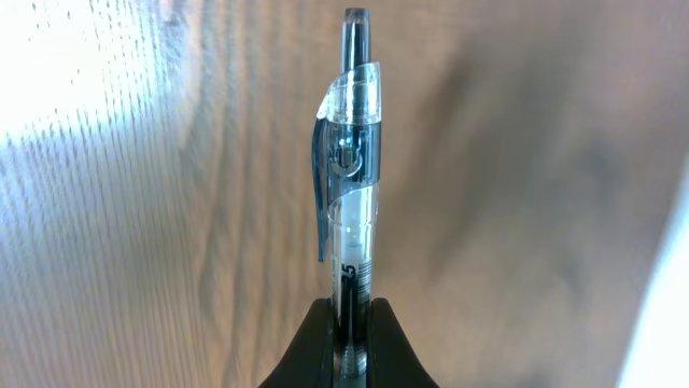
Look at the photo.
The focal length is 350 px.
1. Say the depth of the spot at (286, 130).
about 18.5 centimetres
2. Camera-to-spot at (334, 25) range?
about 17.4 centimetres
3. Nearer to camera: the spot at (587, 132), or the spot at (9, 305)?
the spot at (9, 305)
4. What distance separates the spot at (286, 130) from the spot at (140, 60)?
about 7.4 centimetres
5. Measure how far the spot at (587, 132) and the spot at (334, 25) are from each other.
about 17.4 centimetres
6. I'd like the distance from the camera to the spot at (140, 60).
about 16.2 centimetres
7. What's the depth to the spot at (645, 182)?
about 24.7 centimetres
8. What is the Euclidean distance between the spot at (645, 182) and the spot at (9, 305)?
about 40.3 centimetres
